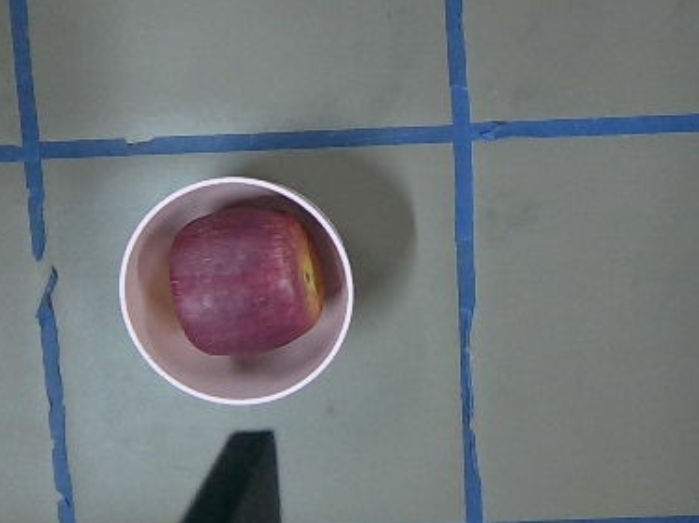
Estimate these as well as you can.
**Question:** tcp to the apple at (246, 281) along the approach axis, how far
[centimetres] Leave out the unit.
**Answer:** 26.3

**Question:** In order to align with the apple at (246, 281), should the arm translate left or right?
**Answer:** left

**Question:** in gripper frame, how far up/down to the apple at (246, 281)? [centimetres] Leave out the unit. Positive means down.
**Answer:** 4.3

